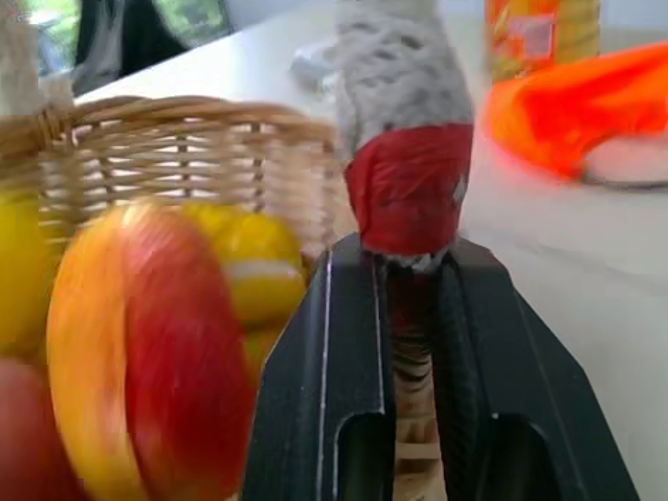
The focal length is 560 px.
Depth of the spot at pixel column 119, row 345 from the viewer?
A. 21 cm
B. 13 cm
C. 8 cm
B.
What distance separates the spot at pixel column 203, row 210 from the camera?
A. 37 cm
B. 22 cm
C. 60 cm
B.
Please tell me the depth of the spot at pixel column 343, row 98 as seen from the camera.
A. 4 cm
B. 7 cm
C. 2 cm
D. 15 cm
B.
